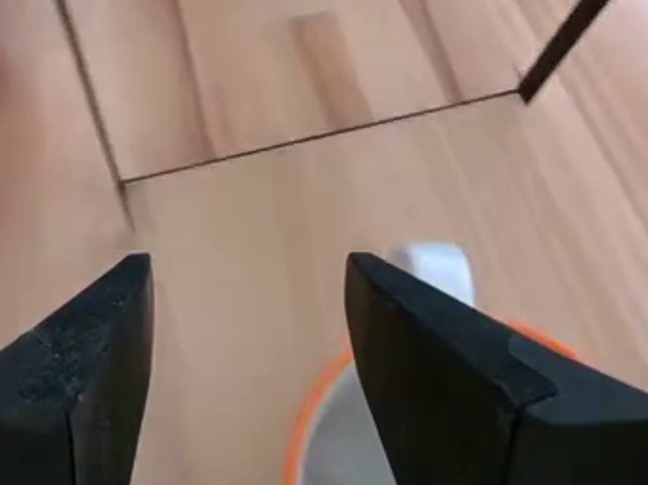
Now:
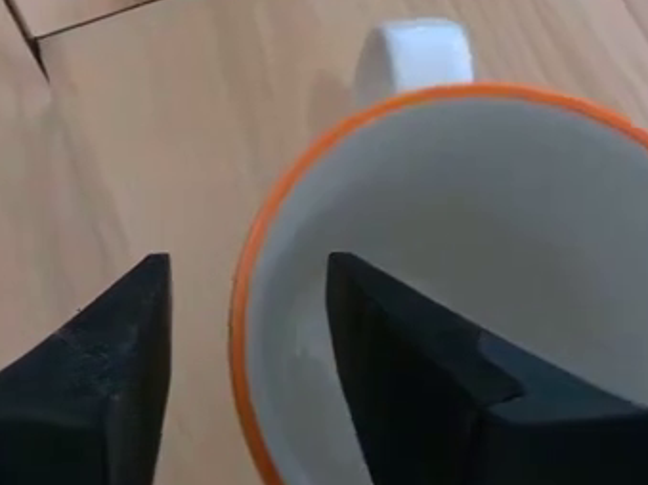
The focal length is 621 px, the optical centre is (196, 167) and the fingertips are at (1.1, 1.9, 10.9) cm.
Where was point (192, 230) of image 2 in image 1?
[245, 365]
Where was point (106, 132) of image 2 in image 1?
[176, 269]
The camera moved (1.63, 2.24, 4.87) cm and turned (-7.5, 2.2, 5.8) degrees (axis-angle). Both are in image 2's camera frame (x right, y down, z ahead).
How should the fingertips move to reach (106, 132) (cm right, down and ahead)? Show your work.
Match in image 1: (176, 269)
Lens distortion: small
With the camera's turn undone = (176, 269) rotated by (7.5, -2.2, -5.8) degrees = (159, 190)
Disparity in y = 190 − 132 = 58 px
Pixels from centre = 190 − 167 = 23 px
Depth = (focal length × move down − pixels from centre × move ahead) ÷ disparity = (621 × 2.24 − 23 × 4.87) ÷ 58 = (1391.04 − 112.01) ÷ 58 = 1279.03 ÷ 58 = 22.1 cm
Right of the camera = (x − centre x) × depth ÷ focal length = (106 − 196) × 22.1 ÷ 621 = -3.2 cm
Down from the camera = (y − centre y) × depth ÷ focal length = (132 − 167) × 22.1 ÷ 621 = -1.2 cm
Offset = (right, down, depth) − fingertips = (-3.2, -1.2, 22.1) − (1.1, 1.9, 10.9) = (-4.3, -3.1, 11.2) cm
Is that point where the fingertips would close? no
